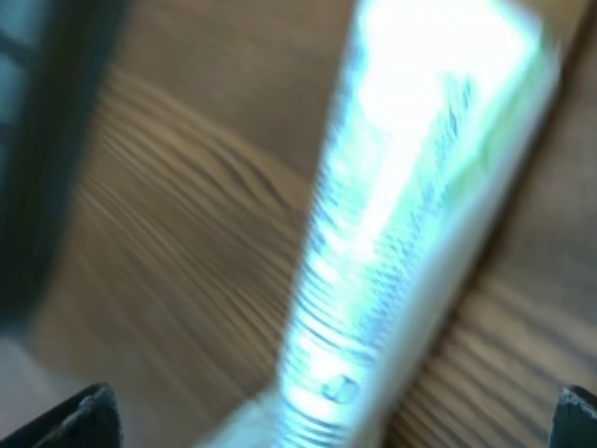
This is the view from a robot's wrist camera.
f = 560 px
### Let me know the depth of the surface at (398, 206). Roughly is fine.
That's 5 in.

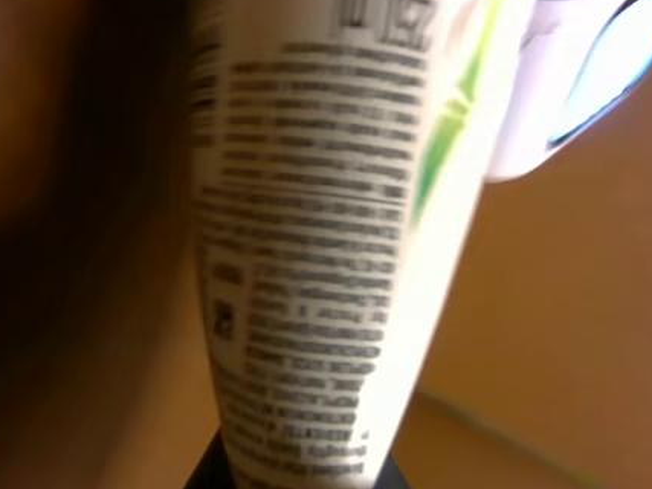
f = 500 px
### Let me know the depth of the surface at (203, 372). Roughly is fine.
That's 6 in.

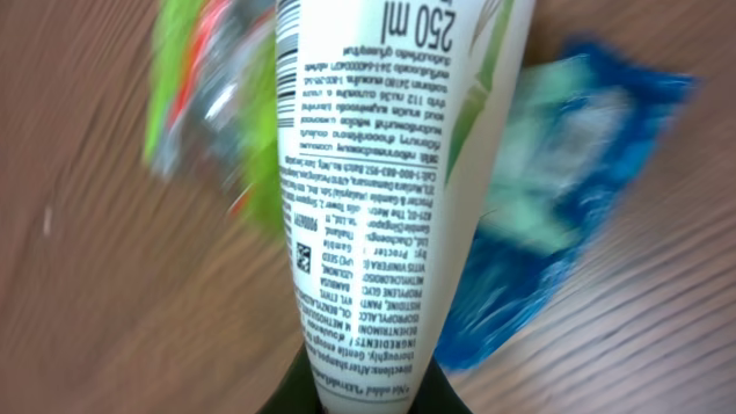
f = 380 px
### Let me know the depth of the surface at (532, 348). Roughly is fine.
That's 9 in.

